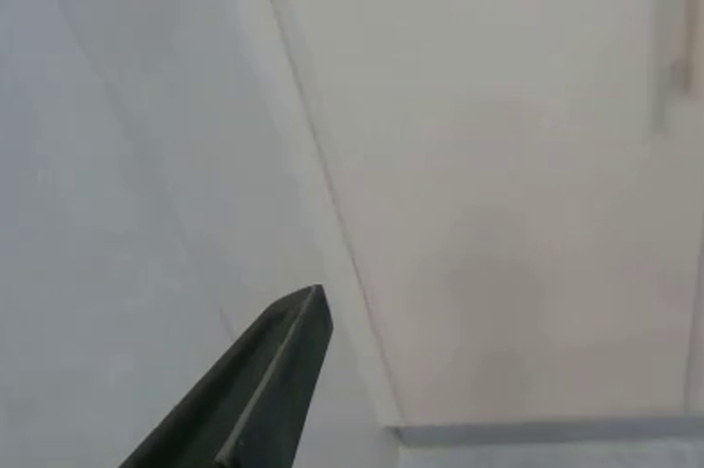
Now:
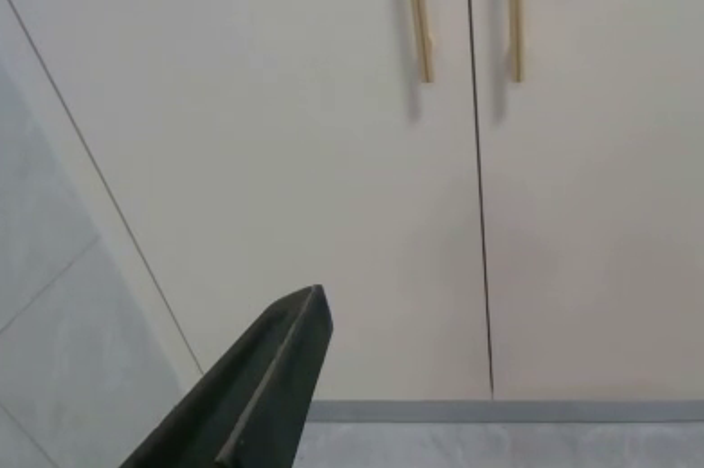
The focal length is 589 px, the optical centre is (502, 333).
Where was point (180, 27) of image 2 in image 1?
[444, 59]
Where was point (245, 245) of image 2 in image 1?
[467, 269]
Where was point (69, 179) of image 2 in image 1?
[308, 214]
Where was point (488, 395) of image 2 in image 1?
[682, 408]
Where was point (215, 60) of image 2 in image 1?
[472, 88]
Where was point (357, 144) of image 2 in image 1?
[596, 161]
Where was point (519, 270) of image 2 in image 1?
out of view
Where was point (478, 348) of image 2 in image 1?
[679, 359]
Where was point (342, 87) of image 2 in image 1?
[593, 105]
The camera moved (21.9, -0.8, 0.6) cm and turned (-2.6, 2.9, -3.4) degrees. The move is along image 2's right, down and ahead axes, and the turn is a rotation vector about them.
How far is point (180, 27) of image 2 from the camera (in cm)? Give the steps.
In image 1: (444, 59)
Lens distortion: small
With the camera's turn undone = (444, 59) rotated by (2.6, -2.9, 3.4) degrees = (430, 20)
Shift in x = 430 - 180 = 250 px
Pixels from centre = 430 - 502 = -72 px
Depth = (focal length · move right - pixels from centre · move ahead) / shift = (589 · 21.9 - (-72) · 0.6) / 250 = (12899.1 - (-43.2)) / 250 = 12942.3 / 250 = 51.8 cm
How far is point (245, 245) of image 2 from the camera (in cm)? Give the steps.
In image 1: (467, 269)
Lens distortion: small
With the camera's turn undone = (467, 269) rotated by (2.6, -2.9, 3.4) degrees = (441, 239)
Shift in x = 441 - 245 = 196 px
Pixels from centre = 441 - 502 = -61 px
Depth = (focal length · move right - pixels from centre · move ahead) / shift = (589 · 21.9 - (-61) · 0.6) / 196 = (12899.1 - (-36.6)) / 196 = 12935.7 / 196 = 66.0 cm
